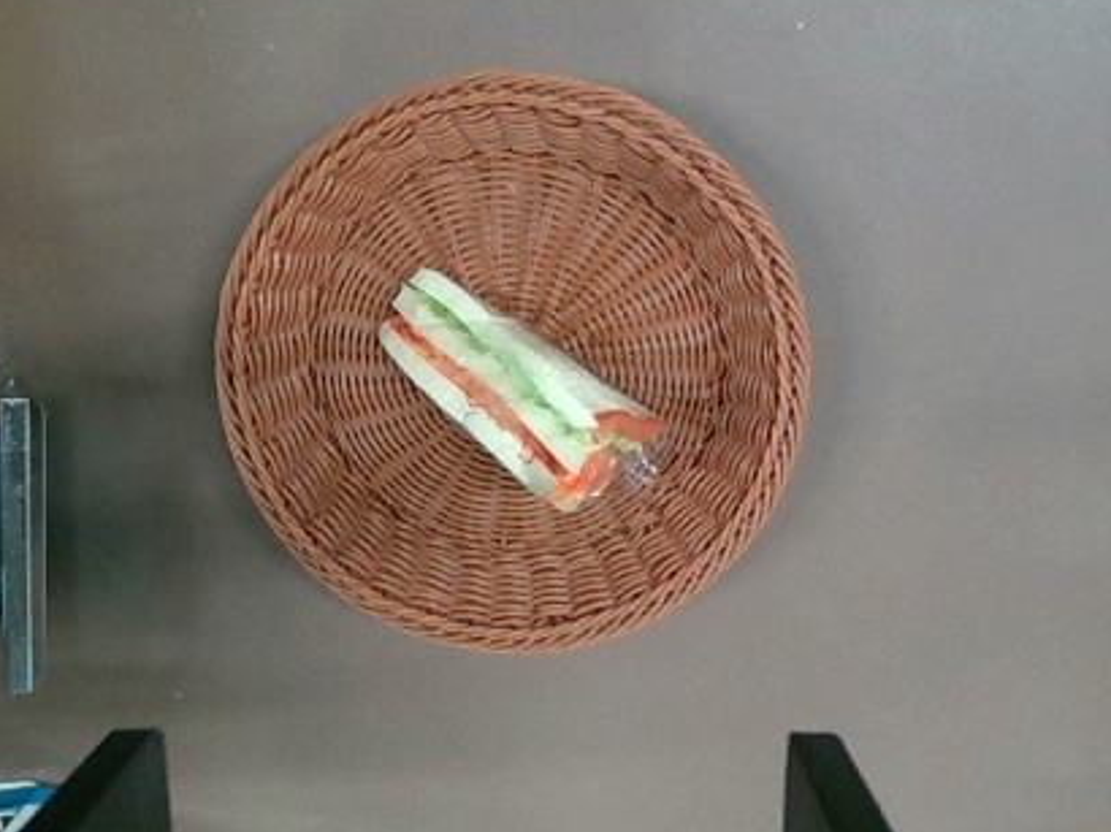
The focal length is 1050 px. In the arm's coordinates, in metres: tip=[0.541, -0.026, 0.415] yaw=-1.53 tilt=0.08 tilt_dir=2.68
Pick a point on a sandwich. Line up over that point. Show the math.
Sandwich: at (516, 388)
Going straight down, the gripper lands at: (560, 351)
Error right in the picture ≈ -0.020 m
Error up in the picture ≈ -0.012 m
Picture right, in the arm's axes = (cos(yaw), sin(yaw)) = (cos(-1.53), sin(-1.53)) = (0.041, -0.999)
Picture up, in the arm's axes = (-sin(yaw), cos(yaw)) = (0.999, 0.041)
Move = error right × picture right + error up × picture up = -0.020 × (0.041, -0.999) + (-0.012) × (0.999, 0.041) = (-0.013, 0.019) m
Goal = tip + move = (0.541, -0.026) + (-0.013, 0.019) = (0.528, -0.007) m
Length of the move = √((-0.013)² + 0.019²) = 0.023 m
Lined up before the move (within 0.02 m)? 0.023 ≥ 0.02, so no
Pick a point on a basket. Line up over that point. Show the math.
Basket: at (340, 483)
Going straight down, the gripper lands at: (560, 351)
Error right in the picture ≈ -0.123 m
Error up in the picture ≈ -0.081 m
Picture right, in the arm's axes = (cos(yaw), sin(yaw)) = (cos(-1.53), sin(-1.53)) = (0.041, -0.999)
Picture up, in the arm's axes = (-sin(yaw), cos(yaw)) = (0.999, 0.041)
Move = error right × picture right + error up × picture up = -0.123 × (0.041, -0.999) + (-0.081) × (0.999, 0.041) = (-0.086, 0.120) m
Goal = tip + move = (0.541, -0.026) + (-0.086, 0.120) = (0.455, 0.094) m
Length of the move = √((-0.086)² + 0.120²) = 0.148 m
Lined up before the move (within 0.02 m)? 0.148 ≥ 0.02, so no
